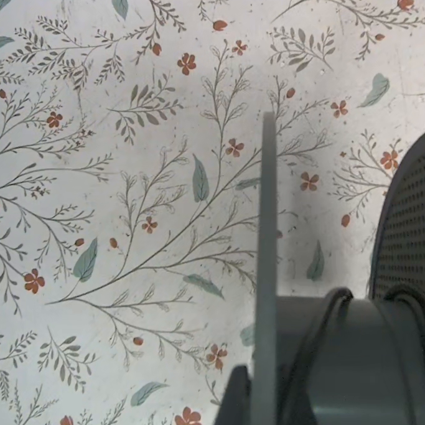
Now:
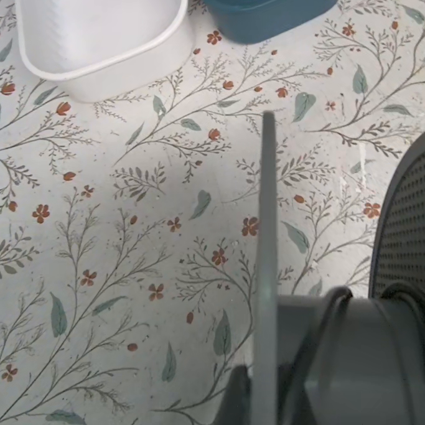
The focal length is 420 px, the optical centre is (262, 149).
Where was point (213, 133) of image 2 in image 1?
[404, 0]
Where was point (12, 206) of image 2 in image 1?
[156, 49]
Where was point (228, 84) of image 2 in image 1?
out of view
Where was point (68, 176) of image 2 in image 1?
[218, 25]
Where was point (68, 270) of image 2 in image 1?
[213, 135]
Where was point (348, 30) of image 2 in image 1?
out of view
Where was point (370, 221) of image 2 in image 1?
out of view
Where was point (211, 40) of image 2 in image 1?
out of view
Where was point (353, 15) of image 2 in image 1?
out of view
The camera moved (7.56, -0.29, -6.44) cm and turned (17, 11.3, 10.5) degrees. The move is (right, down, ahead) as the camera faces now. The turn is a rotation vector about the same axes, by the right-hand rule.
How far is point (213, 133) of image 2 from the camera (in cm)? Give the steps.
In image 1: (404, 0)
Lens distortion: small, but non-square pixels can throw off triangulation
Depth by eye ≈ 40.5 cm
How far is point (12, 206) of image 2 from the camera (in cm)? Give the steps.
In image 1: (156, 49)
Lens distortion: small, but non-square pixels can throw off triangulation
Depth by eye ≈ 39.7 cm
